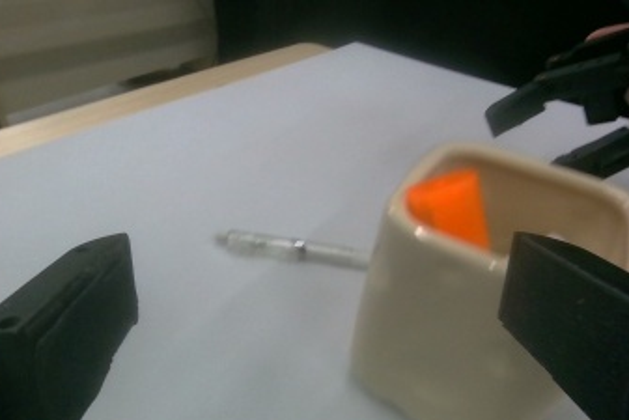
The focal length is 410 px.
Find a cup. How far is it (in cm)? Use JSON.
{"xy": [450, 318], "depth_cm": 13.9}
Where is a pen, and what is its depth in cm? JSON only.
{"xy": [293, 249], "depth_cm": 26.9}
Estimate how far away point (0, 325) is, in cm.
5.9
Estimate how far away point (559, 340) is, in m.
0.076
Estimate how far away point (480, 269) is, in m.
0.123
